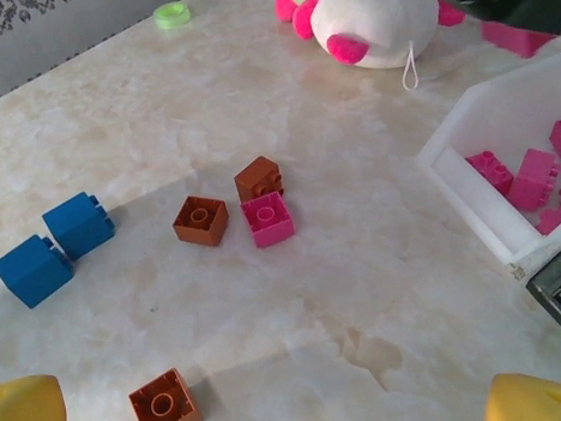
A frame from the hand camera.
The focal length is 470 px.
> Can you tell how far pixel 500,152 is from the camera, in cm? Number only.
37.5
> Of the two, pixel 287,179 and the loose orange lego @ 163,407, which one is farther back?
pixel 287,179
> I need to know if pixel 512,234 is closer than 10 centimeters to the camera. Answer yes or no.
no
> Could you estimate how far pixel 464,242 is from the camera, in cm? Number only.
34.1
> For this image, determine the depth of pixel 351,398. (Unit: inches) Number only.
11.1
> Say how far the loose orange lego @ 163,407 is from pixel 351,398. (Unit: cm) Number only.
11.3
